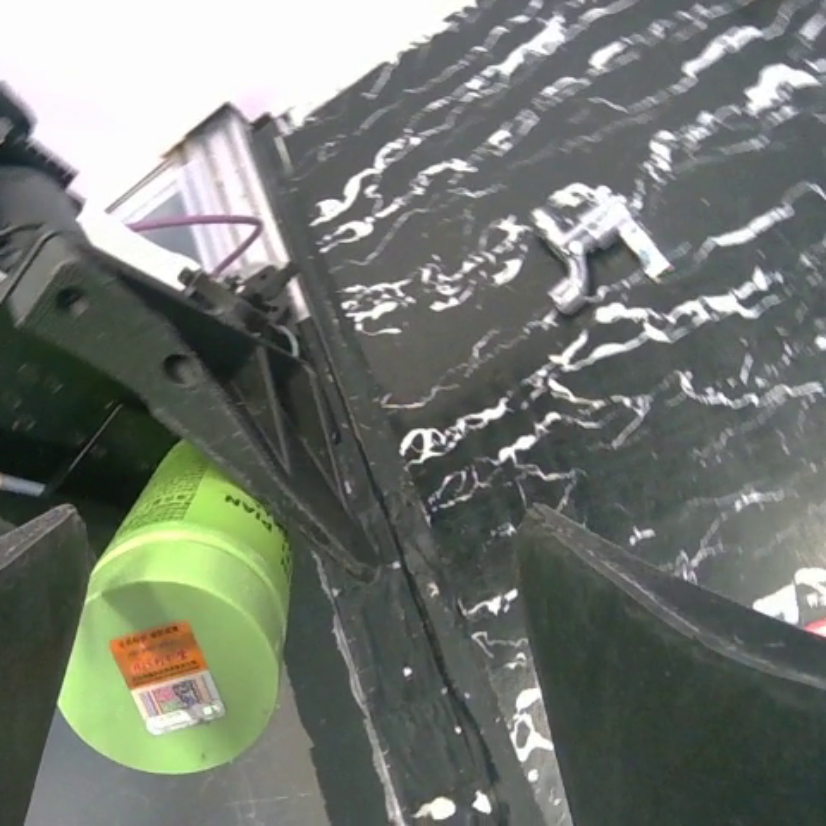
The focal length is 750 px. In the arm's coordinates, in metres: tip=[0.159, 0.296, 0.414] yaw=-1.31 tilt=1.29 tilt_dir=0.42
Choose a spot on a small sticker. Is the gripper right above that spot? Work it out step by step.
Small sticker: pixel (159, 654)
Going straight down, the gripper lands at: (619, 647)
Offset right in the picture ≈ -0.038 m
Offset up in the picture ≈ -0.025 m
Picture right, in the arm's axes = (cos(yaw), sin(yaw)) = (cos(-1.31), sin(-1.31)) = (0.258, -0.966)
Picture up, in the arm's axes = (-sin(yaw), cos(yaw)) = (0.966, 0.258)
Move = offset right * picture right + offset up * picture up = -0.038 * (0.258, -0.966) + (-0.025) * (0.966, 0.258) = (-0.034, 0.030) m
Target = tip + move = (0.159, 0.296) + (-0.034, 0.030) = (0.125, 0.326) m
Distance to move = sqrt((-0.034)^2 + 0.030^2) = 0.045 m
Lined up (within 0.02 m)? 0.045 >= 0.02, so no
